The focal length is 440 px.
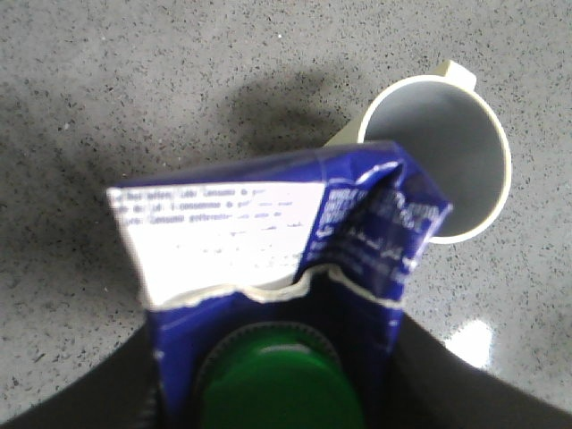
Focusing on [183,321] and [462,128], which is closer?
[183,321]

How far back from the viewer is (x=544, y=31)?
35.8cm

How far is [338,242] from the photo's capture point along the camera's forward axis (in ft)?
0.277

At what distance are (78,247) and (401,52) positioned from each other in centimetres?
26.0

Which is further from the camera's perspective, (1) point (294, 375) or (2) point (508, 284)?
(2) point (508, 284)

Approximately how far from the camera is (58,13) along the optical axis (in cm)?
28.3

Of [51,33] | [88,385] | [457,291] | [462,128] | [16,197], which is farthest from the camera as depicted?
[457,291]

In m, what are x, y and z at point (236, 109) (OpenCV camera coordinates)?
(-0.035, -0.059, 0.302)

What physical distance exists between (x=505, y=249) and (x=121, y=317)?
0.267 metres

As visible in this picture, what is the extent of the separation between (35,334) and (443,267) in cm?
26.2

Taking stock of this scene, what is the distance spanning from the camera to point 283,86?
1.024 feet

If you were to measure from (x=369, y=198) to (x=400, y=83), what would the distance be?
155mm

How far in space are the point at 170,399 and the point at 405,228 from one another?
0.169 feet

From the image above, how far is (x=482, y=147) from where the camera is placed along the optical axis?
22.9 cm

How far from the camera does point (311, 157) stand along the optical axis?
7.5cm

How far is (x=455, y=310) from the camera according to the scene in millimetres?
308

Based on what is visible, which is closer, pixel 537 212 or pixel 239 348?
pixel 239 348

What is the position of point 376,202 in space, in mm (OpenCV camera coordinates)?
(16, 1, 78)

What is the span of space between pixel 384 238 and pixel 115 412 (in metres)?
0.049

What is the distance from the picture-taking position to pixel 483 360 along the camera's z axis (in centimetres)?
30.8

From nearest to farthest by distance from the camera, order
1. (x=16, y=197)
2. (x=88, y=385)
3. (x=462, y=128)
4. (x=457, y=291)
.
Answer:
1. (x=88, y=385)
2. (x=462, y=128)
3. (x=16, y=197)
4. (x=457, y=291)

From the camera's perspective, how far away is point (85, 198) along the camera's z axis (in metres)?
0.269

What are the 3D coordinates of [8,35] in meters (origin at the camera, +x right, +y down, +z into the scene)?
(-0.172, -0.099, 0.273)
